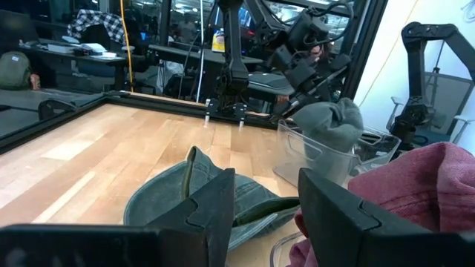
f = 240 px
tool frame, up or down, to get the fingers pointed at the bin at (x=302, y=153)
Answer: Down
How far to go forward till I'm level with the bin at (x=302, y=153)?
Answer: 31.1 cm
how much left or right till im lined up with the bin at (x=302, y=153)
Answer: Right: 10.5 cm
